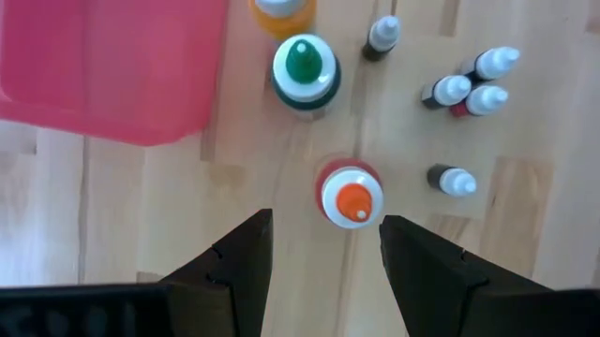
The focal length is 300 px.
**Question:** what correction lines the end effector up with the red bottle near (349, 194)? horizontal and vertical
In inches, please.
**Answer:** 0.4in to the right and 0.1in up.

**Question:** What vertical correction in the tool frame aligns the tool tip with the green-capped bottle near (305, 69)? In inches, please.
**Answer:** Estimate: 2.1in up.

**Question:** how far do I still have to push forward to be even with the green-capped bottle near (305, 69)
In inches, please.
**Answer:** Looks like 1.3in.

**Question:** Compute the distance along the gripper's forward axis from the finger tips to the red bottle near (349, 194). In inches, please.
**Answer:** Roughly 0.8in.

